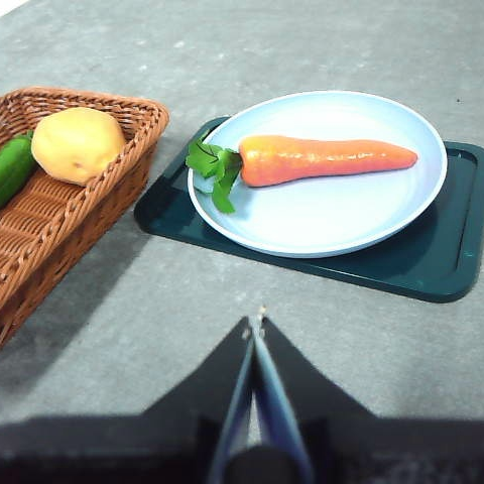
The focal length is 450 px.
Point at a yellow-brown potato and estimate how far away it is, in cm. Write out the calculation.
Location: (78, 143)
Opposite edges: (44, 170), (108, 114)
Apparent size = sqrt((108 - 44)**2 + (170 - 114)**2) = 85 px
Real size ~ 7.2 cm
Depth = focal length * real size / apparent size = 450 * 7.2 / 85 = 38.1 cm
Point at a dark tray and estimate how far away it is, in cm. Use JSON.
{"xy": [448, 261], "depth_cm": 29.7}
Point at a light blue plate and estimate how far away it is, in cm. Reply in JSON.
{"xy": [328, 222], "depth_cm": 33.4}
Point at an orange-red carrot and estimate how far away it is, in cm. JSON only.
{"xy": [328, 158], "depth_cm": 34.8}
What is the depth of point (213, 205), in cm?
35.2
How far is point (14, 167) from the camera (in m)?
0.397
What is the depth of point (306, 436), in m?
0.069
